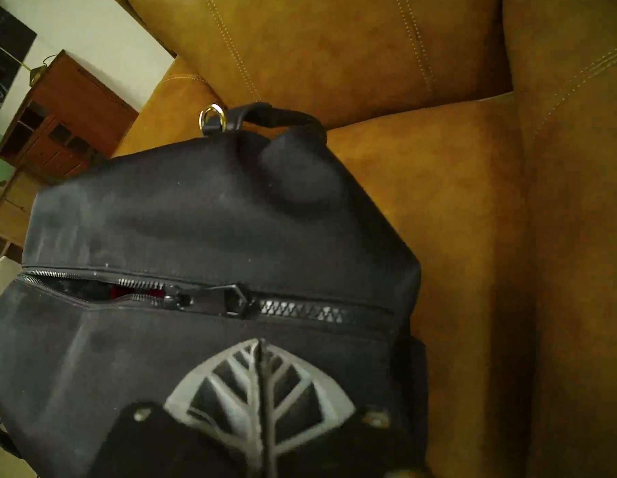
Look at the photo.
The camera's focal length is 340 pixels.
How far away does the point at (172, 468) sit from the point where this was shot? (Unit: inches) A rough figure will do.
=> 2 in
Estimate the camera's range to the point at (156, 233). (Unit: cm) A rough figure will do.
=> 16 cm
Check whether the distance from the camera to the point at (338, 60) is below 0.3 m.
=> No
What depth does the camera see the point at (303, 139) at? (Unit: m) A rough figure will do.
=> 0.16 m
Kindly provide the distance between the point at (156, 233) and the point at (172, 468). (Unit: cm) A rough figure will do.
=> 13 cm
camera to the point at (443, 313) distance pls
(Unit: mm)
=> 311 mm
